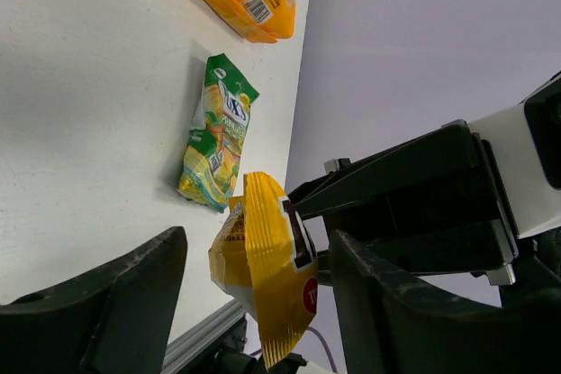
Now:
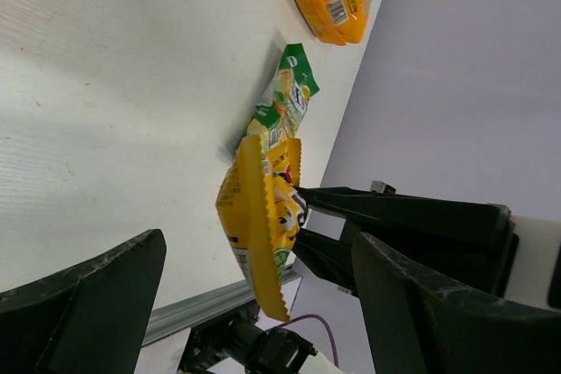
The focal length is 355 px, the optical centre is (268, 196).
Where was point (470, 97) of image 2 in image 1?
[420, 68]
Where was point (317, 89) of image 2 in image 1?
[257, 94]
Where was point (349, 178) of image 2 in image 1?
[314, 173]
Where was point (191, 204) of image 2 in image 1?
hidden
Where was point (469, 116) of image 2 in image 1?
[423, 88]
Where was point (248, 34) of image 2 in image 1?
[160, 56]
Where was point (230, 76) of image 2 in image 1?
[147, 108]
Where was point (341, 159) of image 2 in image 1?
[302, 155]
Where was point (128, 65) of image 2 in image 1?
[4, 134]
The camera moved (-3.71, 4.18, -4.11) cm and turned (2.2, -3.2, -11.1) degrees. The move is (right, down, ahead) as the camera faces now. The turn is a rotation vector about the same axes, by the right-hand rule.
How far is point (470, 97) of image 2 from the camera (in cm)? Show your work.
In image 1: (420, 68)
Lens distortion: small
Without the rotation = (420, 68) rotated by (-2.2, 3.2, 11.1) degrees = (463, 114)
Shift in y = 114 - 97 = 17 px
Pixels from centre = 114 - 196 = -82 px
Depth = (focal length * move down - pixels from centre * move ahead) / shift = (355 * 4.18 - (-82) * (-4.11)) / 17 = (1483.9 - 337.02) / 17 = 1146.88 / 17 = 67.5 cm
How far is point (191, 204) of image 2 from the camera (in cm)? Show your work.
In image 1: hidden, so can't triangulate
Depth by eye ≈ 40.5 cm
